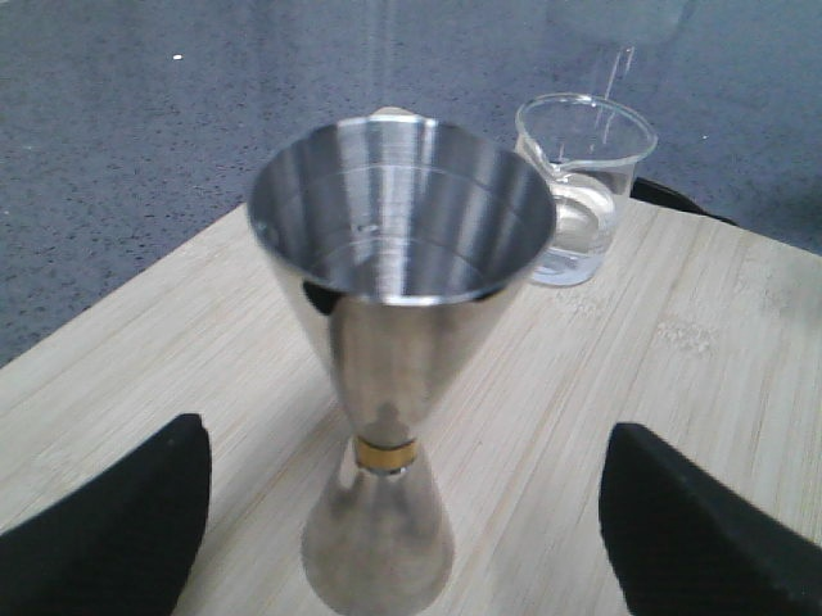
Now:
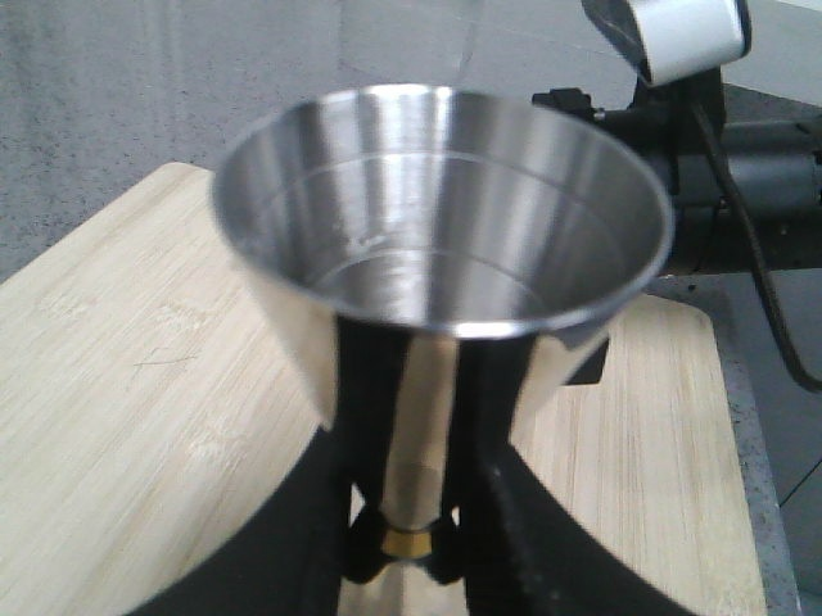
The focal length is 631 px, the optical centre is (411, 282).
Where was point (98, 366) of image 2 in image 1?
hidden
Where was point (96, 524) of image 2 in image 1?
[316, 398]
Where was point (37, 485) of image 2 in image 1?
[273, 360]
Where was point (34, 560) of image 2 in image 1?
[268, 416]
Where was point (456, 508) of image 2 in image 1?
on the gripper
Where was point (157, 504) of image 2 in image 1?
hidden
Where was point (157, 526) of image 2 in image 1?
hidden
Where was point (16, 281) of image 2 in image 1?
hidden
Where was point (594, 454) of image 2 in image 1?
[788, 425]
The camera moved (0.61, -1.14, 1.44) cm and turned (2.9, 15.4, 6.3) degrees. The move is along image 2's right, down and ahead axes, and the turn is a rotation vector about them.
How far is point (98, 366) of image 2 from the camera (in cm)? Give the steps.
Match in image 1: hidden, so can't triangulate
Estimated depth: about 21.1 cm
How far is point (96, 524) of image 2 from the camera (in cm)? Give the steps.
Match in image 1: (316, 398)
Lens distortion: small
Without the rotation = (316, 398) rotated by (-2.9, -15.4, -6.3) degrees = (146, 463)
Disparity in y = 463 - 524 = -61 px
Pixels from centre = 463 - 282 = 181 px
Depth = (focal length * move down - pixels from centre * move ahead) / disparity = (631 * (-1.14) - 181 * 1.44) / (-61) = (-719.34 - 260.64) / (-61) = -979.98 / (-61) = 16.1 cm
